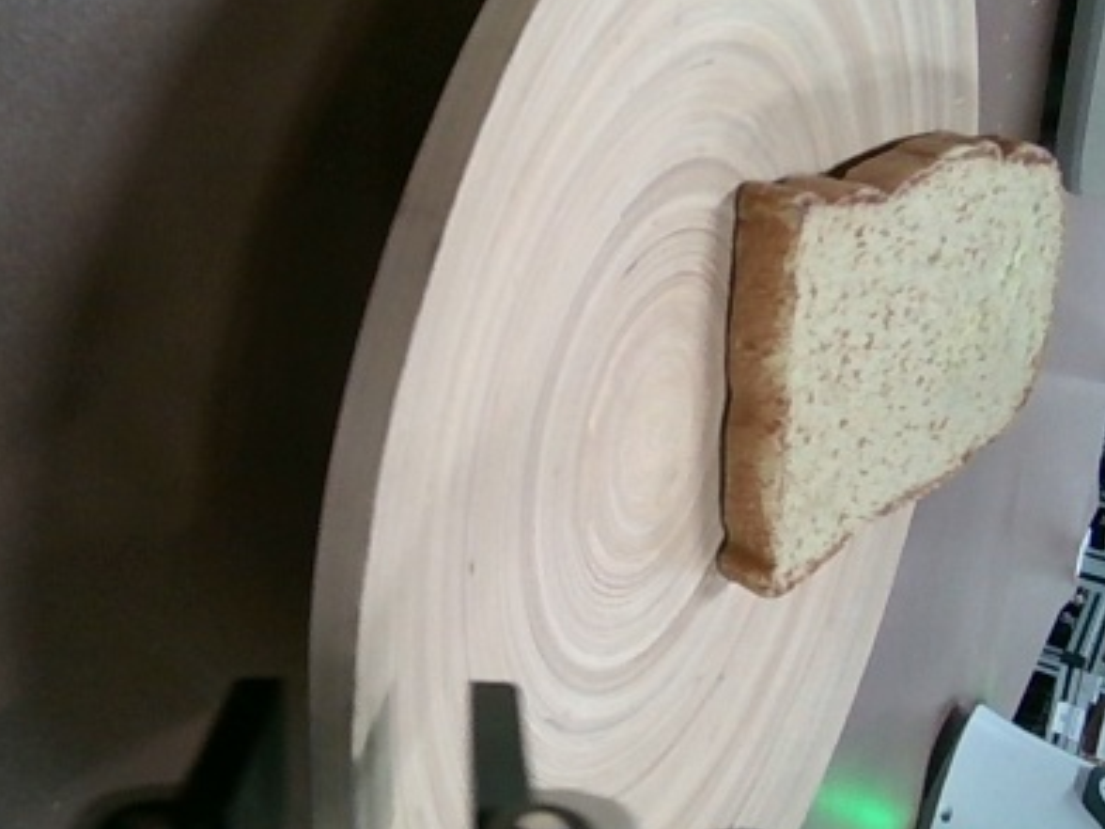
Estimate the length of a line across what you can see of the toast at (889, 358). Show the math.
Real span ≈ 11.0 cm
Opposite edges: (881, 515), (902, 140)
Span in pixels = √((902 − 881)² + (515 − 140)²) = 376 px
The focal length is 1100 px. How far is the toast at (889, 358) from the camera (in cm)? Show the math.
Depth = focal length × real span / span in pixels = 1100 × 11.0 / 376 = 32.2 cm
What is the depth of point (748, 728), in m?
0.330
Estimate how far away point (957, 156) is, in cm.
30.0
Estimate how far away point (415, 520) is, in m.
0.152
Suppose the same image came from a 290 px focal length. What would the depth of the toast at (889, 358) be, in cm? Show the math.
Depth = focal length × real span / span in pixels = 290 × 11.0 / 376 = 8.5 cm
